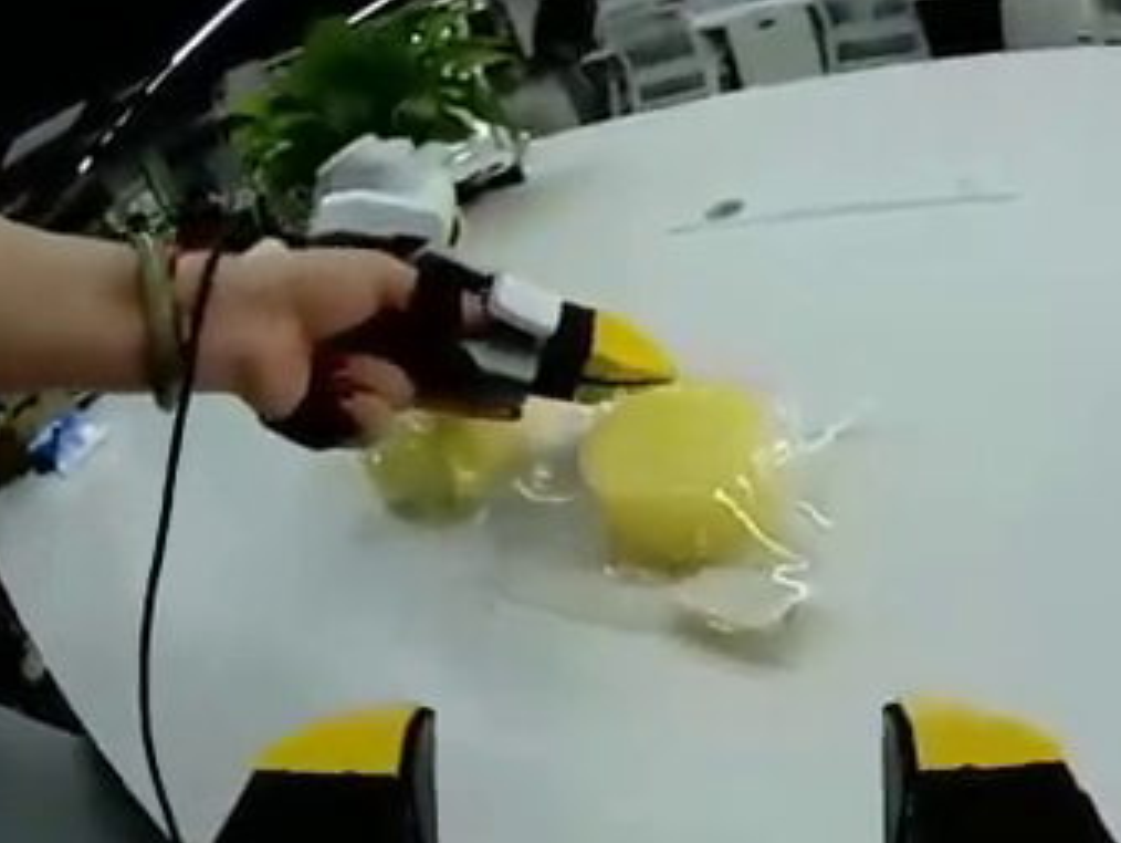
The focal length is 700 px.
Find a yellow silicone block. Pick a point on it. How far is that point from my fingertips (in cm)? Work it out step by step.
Where the fingertips would meet: at (717, 693), depth: about 12.8 cm
Yellow silicone block: at (678, 476), depth: about 26.6 cm
Forward = object depth - fingertip depth = 26.6 - 12.8 = 13.8 cm
Right of the fingertips: about -0.4 cm
Down from the fingertips: about -2.9 cm
Total distance = sqrt(forward^2 + right^2 + down^2) = sqrt(13.8^2 + (-0.4)^2 + (-2.9)^2) = 14.1 cm
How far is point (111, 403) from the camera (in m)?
0.961
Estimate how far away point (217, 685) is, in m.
0.297
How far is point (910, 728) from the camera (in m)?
0.092
